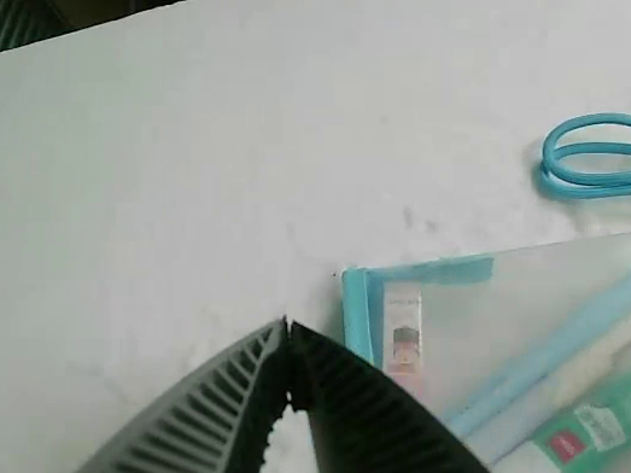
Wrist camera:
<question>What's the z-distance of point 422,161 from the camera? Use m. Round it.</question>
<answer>About 0.26 meters.</answer>
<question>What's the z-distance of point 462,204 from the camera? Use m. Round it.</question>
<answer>About 0.24 meters.</answer>
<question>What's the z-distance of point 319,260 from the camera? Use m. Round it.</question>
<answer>About 0.25 meters.</answer>
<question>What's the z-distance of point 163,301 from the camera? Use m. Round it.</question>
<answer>About 0.26 meters.</answer>
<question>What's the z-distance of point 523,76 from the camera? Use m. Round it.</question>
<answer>About 0.27 meters.</answer>
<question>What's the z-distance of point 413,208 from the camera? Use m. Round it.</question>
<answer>About 0.25 meters.</answer>
